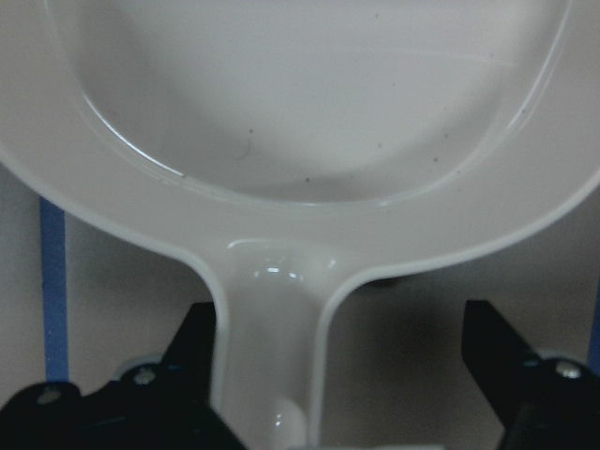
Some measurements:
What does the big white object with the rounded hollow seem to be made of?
It seems to be made of glossy ceramic or smooth hard plastic.
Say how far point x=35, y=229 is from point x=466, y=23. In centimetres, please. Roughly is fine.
19 cm.
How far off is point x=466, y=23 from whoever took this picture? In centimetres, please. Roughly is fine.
17 cm.
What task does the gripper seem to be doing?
It seems to be lining up to grasp the handle of the white spoon-shaped item.
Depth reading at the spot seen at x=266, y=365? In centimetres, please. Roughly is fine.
14 cm.
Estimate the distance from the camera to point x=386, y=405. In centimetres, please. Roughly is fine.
18 cm.
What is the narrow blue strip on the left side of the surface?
Probably a strip of tape
